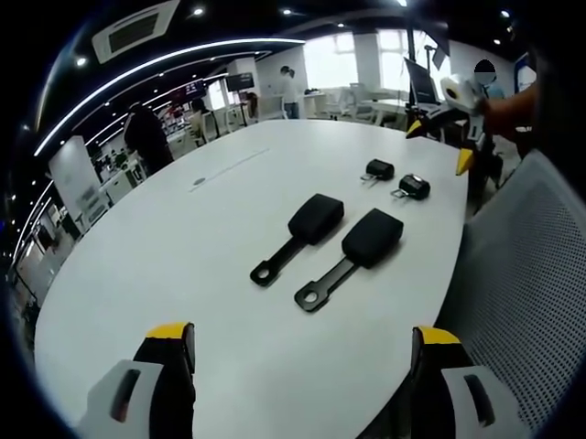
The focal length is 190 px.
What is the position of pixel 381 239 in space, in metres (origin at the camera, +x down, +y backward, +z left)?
(0.008, -0.215, -0.093)

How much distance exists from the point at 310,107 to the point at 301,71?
1336 mm

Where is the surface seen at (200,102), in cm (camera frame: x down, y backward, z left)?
(-186.9, -205.5, 147.2)

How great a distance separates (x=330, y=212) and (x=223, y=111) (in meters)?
2.56

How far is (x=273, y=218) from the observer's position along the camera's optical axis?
0.32m

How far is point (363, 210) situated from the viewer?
0.981ft

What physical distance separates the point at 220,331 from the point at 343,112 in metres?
3.13

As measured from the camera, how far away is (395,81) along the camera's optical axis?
236.0cm

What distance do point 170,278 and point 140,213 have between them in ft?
1.17

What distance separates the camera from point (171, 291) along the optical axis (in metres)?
0.23

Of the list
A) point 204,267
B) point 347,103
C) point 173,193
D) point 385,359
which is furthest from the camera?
point 347,103

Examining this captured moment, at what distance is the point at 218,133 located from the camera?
6.661 ft

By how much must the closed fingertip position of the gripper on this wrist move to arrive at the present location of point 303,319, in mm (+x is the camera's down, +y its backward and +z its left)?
(34, -74, 2)

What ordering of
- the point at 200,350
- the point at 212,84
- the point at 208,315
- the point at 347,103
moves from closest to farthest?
the point at 200,350 → the point at 208,315 → the point at 347,103 → the point at 212,84

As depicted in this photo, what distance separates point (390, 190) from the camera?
33.2cm

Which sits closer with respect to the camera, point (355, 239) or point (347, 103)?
point (355, 239)

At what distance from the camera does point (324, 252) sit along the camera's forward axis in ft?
0.82

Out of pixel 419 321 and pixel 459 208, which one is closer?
pixel 419 321

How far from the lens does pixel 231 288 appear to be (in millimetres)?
227

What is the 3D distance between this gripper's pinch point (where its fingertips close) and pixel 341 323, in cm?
8.3

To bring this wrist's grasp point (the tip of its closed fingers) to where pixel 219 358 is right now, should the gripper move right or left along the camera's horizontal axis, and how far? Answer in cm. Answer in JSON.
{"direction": "left", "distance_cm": 9.3}

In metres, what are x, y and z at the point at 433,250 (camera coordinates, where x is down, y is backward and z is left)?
(0.025, -0.224, -0.182)

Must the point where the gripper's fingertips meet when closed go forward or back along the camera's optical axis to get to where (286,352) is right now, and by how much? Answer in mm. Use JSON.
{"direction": "forward", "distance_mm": 50}

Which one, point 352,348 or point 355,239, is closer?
point 352,348

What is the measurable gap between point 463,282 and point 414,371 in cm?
21.5

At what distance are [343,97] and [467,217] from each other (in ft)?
9.87

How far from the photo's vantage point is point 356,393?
126 millimetres
